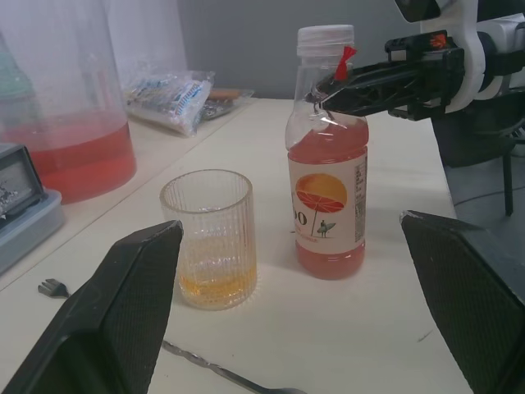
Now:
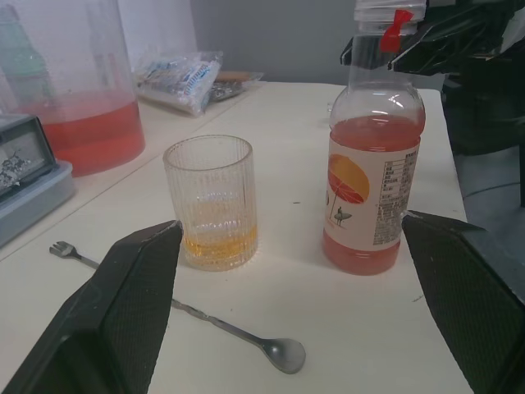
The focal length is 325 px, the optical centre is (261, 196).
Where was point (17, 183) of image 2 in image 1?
[3, 216]
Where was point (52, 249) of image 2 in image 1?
[40, 287]
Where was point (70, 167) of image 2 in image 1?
[59, 197]
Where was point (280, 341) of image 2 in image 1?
[284, 390]
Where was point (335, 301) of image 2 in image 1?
[340, 343]
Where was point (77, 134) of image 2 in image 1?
[66, 160]
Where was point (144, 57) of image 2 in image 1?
[134, 74]
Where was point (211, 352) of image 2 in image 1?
out of view
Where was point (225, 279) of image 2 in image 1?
[225, 319]
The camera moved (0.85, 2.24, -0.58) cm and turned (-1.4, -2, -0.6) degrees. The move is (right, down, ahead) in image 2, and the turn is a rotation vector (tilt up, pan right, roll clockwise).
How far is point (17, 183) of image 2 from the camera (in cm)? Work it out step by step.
In image 1: (3, 216)
Lens distortion: small
Corrected for the turn = (3, 216) rotated by (1.4, 2, 0.6) degrees = (21, 205)
Disparity in y = 205 - 183 = 22 px
Pixels from centre = 205 - 196 = 9 px
Depth = (focal length * move down - pixels from centre * move ahead) / disparity = (325 * 2.24 - 9 * (-0.58)) / 22 = (728 - (-5.22)) / 22 = 733.22 / 22 = 33.3 cm
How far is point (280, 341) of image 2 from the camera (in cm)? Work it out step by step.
In image 1: (284, 390)
Lens distortion: small
Corrected for the turn = (284, 390) rotated by (1.4, 2, 0.6) degrees = (293, 380)
Disparity in y = 380 - 341 = 39 px
Pixels from centre = 380 - 196 = 184 px
Depth = (focal length * move down - pixels from centre * move ahead) / disparity = (325 * 2.24 - 184 * (-0.58)) / 39 = (728 - (-106.72)) / 39 = 834.72 / 39 = 21.4 cm
